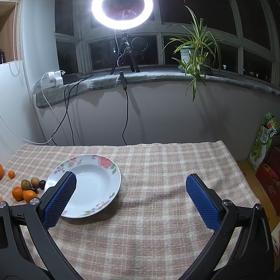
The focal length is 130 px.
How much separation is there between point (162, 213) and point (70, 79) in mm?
587

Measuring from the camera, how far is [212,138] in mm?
558

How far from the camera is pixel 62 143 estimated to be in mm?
618

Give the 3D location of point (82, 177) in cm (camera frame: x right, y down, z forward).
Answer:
(-13.8, 9.4, 29.3)

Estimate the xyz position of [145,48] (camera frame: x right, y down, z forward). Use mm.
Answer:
(65, -829, 994)

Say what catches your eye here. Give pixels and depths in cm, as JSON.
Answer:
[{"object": "checked cloth", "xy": [151, 215], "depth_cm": 21.7}]

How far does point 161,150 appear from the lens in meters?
0.378

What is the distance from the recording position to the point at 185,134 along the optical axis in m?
0.555

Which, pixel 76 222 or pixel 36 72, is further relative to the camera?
pixel 36 72

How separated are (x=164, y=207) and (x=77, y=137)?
1.707 feet

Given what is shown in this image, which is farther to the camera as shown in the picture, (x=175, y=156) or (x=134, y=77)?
(x=134, y=77)

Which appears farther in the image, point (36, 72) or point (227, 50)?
point (227, 50)

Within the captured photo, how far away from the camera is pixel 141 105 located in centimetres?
49.3

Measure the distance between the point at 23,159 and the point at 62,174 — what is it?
0.255 m

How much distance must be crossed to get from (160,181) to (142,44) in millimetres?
1174

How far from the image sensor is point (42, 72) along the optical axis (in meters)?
0.518

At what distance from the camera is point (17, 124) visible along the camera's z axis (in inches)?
15.79

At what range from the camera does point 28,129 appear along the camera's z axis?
47.9 cm
